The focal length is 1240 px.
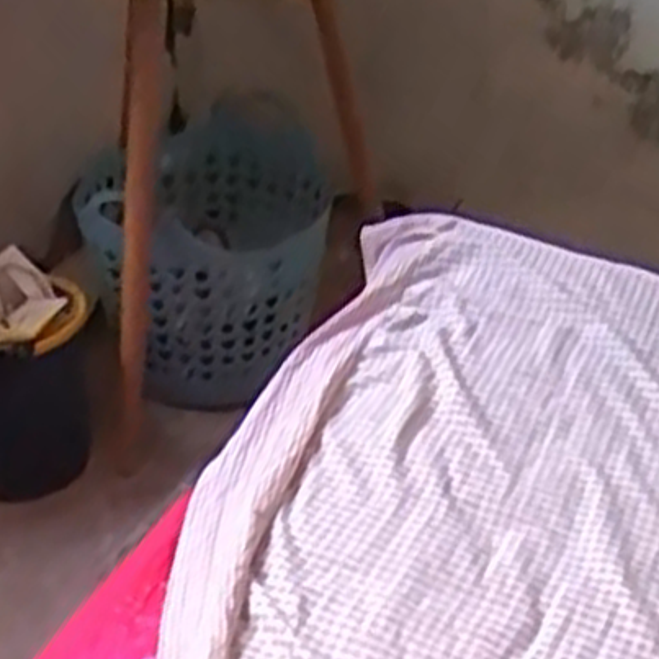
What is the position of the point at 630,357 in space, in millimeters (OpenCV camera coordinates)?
(290, 26, 1178)

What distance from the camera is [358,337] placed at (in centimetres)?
125.4

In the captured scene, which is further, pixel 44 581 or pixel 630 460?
pixel 44 581

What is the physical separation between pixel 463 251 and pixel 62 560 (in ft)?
2.05

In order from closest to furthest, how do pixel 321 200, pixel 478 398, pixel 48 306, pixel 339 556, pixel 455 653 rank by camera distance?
pixel 455 653
pixel 339 556
pixel 478 398
pixel 48 306
pixel 321 200

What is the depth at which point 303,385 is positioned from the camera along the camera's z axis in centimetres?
118.4

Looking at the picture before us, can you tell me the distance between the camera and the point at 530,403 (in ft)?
3.74

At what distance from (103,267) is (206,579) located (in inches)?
33.56

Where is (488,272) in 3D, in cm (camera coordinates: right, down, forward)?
(16.6, -5.9, 129.2)

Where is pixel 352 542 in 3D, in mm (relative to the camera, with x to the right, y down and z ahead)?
(18, 173, 996)

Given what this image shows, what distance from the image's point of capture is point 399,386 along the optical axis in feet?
3.87

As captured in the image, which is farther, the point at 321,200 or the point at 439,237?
the point at 321,200

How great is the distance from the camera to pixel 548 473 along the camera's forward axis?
1.05 m

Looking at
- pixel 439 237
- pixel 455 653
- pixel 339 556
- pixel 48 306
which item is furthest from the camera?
pixel 48 306

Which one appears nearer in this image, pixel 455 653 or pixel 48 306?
pixel 455 653

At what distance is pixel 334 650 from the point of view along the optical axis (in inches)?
35.07

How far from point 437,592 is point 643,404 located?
11.87 inches

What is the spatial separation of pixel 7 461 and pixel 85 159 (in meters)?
0.43

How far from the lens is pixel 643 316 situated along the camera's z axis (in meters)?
1.22

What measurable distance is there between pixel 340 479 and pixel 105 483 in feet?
2.43

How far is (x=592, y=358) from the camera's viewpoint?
1171 millimetres

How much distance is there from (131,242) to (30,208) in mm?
261

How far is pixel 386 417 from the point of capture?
1144 millimetres
